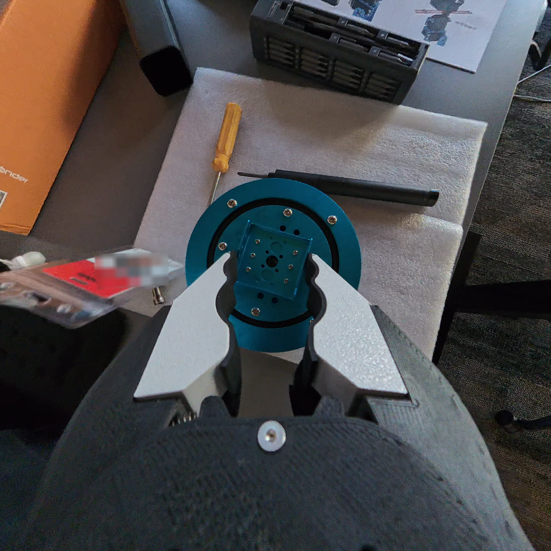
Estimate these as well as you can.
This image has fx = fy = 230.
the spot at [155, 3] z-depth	0.229m
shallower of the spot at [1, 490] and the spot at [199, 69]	The spot at [1, 490]
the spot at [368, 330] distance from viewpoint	0.081m
